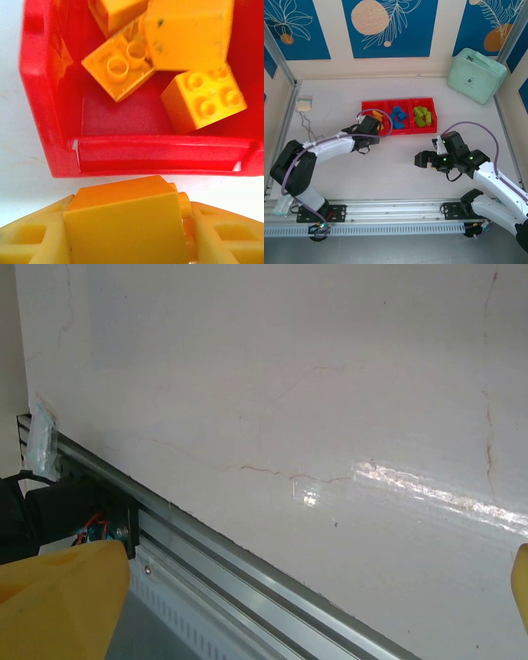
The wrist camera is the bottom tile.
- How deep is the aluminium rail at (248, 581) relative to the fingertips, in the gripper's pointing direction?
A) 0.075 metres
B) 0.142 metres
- B)
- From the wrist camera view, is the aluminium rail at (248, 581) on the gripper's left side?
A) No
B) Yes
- B)
